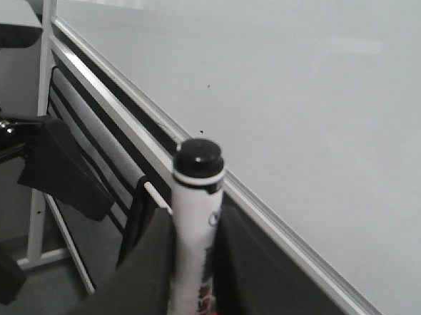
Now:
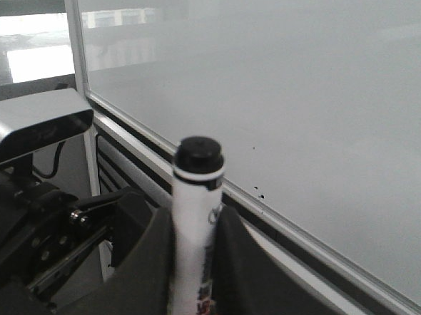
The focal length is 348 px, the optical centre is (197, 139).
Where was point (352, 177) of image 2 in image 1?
[299, 124]
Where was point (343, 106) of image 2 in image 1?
[308, 43]
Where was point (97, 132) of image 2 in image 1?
[55, 64]
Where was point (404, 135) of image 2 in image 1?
[362, 78]
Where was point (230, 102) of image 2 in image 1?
[196, 35]
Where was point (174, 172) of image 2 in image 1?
moved
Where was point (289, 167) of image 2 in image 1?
[239, 111]
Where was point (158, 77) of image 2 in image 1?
[128, 4]
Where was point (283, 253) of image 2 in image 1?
hidden
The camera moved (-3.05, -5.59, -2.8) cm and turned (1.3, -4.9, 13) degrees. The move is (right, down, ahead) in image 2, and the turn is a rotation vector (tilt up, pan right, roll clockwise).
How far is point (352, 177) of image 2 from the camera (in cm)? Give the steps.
In image 1: (299, 124)
Lens distortion: small
Corrected for the turn = (299, 124) rotated by (-1.3, 4.9, -13) degrees = (326, 105)
Parallax in y = 105 − 177 = -72 px
Pixels from centre = 105 − 139 = -34 px
Depth = (focal length × move down − pixels from centre × move ahead) / parallax = (348 × (-5.59) − (-34) × (-2.8)) / (-72) = (-1945.32 − 95.2) / (-72) = -2040.52 / (-72) = 28.3 cm
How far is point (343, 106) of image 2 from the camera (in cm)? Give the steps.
In image 1: (308, 43)
Lens distortion: small
Corrected for the turn = (308, 43) rotated by (-1.3, 4.9, -13) degrees = (316, 22)
Parallax in y = 22 − 106 = -84 px
Pixels from centre = 22 − 139 = -117 px
Depth = (focal length × move down − pixels from centre × move ahead) / parallax = (348 × (-5.59) − (-117) × (-2.8)) / (-84) = (-1945.32 − 327.6) / (-84) = -2272.92 / (-84) = 27.1 cm
